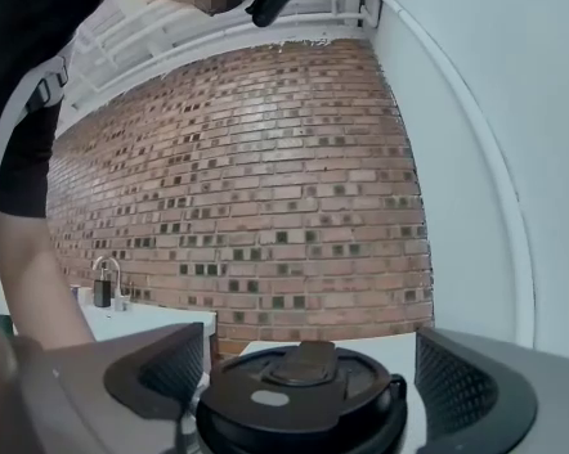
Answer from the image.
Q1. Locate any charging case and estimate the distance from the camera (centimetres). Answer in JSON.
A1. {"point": null, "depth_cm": null}

